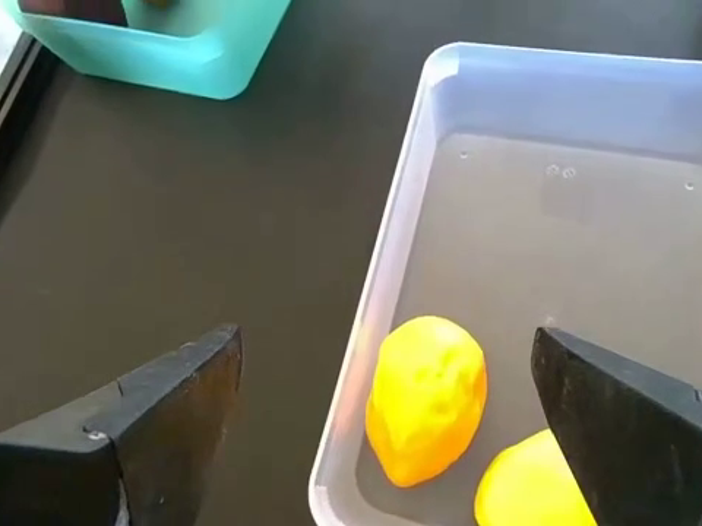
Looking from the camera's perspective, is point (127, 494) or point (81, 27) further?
point (81, 27)

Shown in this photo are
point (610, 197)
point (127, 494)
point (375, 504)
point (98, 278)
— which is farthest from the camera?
point (98, 278)

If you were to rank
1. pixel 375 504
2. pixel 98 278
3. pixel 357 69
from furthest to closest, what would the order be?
pixel 357 69 > pixel 98 278 > pixel 375 504

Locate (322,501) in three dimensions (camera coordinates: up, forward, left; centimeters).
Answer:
(-9.3, 18.3, 1.1)

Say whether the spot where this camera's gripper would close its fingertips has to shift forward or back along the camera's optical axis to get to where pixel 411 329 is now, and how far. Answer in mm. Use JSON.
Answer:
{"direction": "forward", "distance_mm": 120}

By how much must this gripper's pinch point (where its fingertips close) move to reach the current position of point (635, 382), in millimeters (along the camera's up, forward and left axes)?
(1, -32, -38)

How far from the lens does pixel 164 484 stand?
0.237ft

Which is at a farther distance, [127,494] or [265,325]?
[265,325]

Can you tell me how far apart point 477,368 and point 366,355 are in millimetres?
51

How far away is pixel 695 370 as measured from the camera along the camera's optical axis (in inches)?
9.36

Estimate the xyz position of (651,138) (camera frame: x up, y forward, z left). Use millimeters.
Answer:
(73, 278, -176)

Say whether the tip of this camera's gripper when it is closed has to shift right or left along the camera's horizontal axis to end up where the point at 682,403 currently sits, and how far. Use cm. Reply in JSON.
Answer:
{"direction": "right", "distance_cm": 4.0}

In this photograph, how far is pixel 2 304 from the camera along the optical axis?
12.53 inches

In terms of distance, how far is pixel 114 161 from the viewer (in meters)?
0.35

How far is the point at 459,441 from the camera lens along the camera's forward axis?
20.2 centimetres

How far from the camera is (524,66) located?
25.9 centimetres

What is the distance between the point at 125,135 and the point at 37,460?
36.5cm

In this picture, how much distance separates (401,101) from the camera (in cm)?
33.2

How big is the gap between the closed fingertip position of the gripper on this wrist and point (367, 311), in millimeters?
106

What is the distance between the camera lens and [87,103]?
382 millimetres

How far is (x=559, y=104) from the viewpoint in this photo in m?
0.27

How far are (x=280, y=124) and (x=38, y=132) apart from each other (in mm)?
204

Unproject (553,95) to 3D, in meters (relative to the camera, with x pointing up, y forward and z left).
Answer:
(0.095, 0.270, -0.115)

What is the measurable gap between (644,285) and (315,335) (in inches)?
7.25

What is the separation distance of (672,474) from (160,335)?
27.9 cm

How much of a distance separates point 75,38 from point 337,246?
0.25m

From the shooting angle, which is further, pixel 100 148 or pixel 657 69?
pixel 100 148
